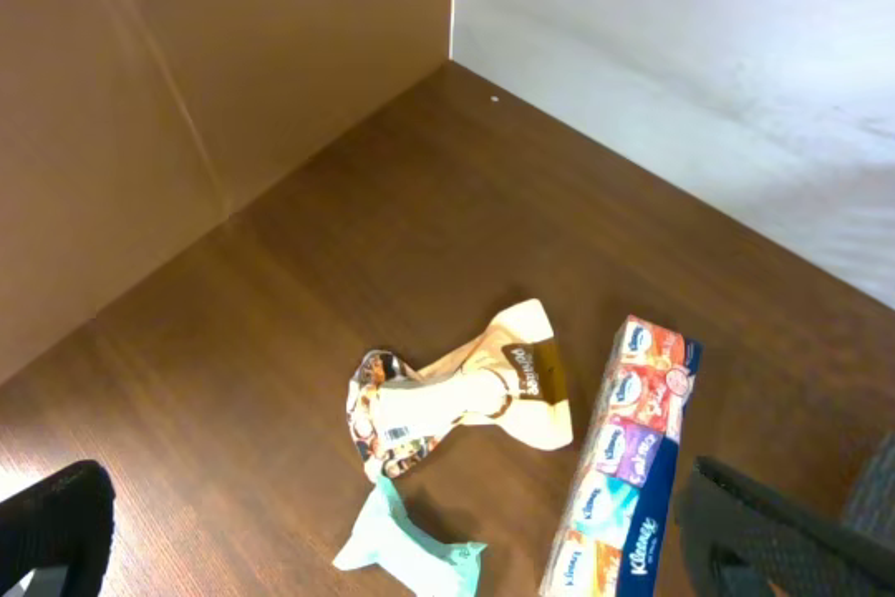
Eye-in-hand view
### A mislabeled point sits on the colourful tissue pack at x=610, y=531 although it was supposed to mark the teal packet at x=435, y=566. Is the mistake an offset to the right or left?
right

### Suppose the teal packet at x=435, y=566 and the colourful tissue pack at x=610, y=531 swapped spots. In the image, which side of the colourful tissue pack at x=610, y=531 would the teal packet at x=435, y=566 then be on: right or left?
right

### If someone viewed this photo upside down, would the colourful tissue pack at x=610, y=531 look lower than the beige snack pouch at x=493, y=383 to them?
no

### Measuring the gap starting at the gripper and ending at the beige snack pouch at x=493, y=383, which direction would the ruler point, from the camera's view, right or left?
right

